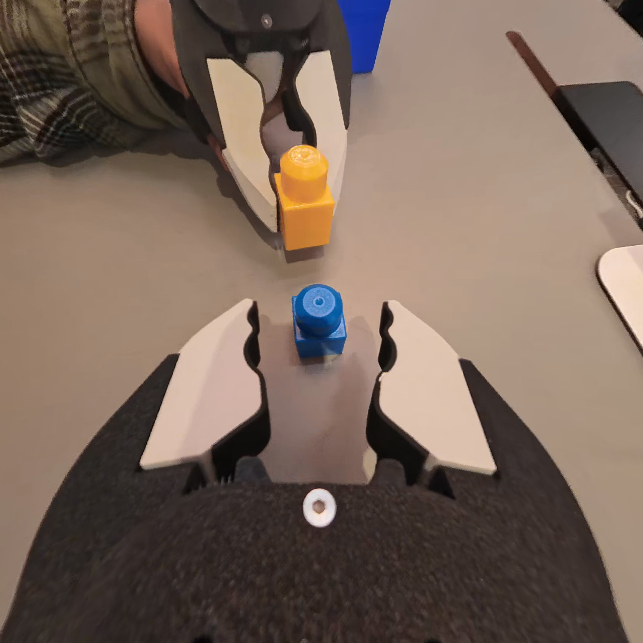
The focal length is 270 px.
The camera is separated from the point at <379, 8> by 264 mm.
The camera is separated from the dark flat panel at <605, 111> by 300 mm.
The camera is separated from the blue block at <318, 322> by 146 mm.
The camera is separated from the white tray at <623, 288> by 214 mm.
The camera is separated from the blue container at <365, 34> by 283 mm.
The camera is separated from the point at <428, 302> by 212 mm.
How much farther the point at <482, 305> is than the point at <406, 592> from the camera: 172 mm.
Ranking the point at <192, 359> and the point at <366, 539> by depth, the farther comes out as the point at <192, 359>.
